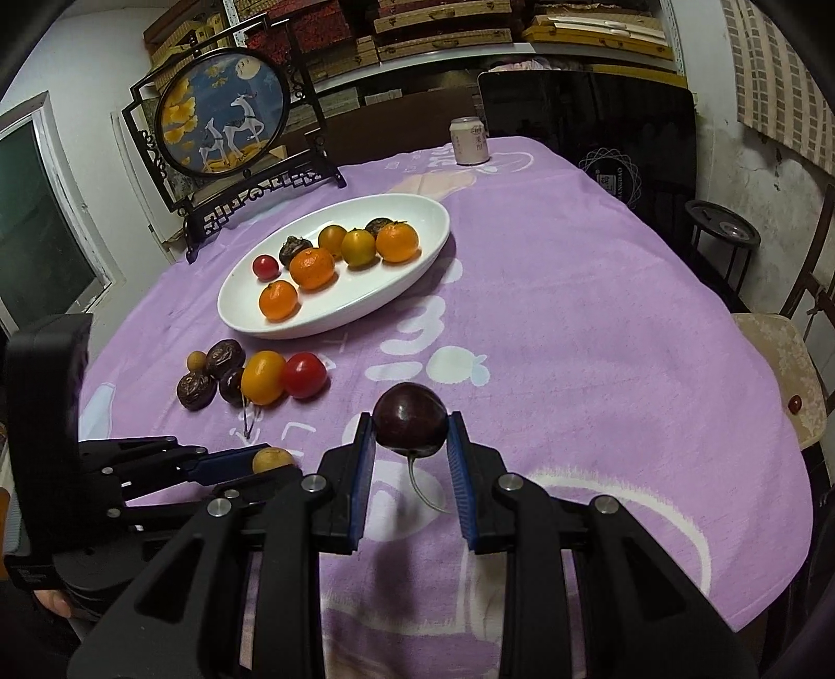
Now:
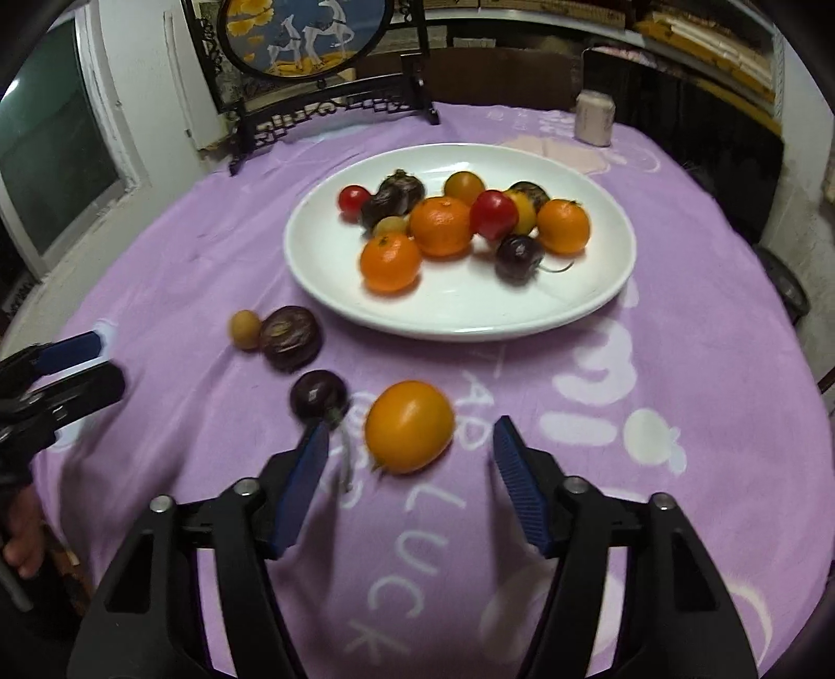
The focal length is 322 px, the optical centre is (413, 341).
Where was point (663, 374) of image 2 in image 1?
[474, 320]
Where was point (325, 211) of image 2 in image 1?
[247, 277]
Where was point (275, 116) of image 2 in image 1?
[216, 207]
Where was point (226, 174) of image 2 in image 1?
[184, 263]
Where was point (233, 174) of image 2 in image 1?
[190, 262]
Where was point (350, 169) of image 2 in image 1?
[262, 244]
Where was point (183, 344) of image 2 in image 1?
[163, 382]
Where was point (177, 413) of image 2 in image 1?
[159, 422]
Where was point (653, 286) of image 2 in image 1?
[481, 261]
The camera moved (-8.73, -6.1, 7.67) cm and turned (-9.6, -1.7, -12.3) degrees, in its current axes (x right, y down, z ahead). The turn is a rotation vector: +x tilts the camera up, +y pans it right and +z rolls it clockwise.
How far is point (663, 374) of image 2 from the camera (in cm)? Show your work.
Match in image 1: (474, 320)
Lens distortion: too large to triangulate
Depth ~ 14.4 cm
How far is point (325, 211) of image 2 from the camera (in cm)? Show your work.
Match in image 1: (247, 277)
Lens distortion: too large to triangulate
Depth ~ 24.9 cm
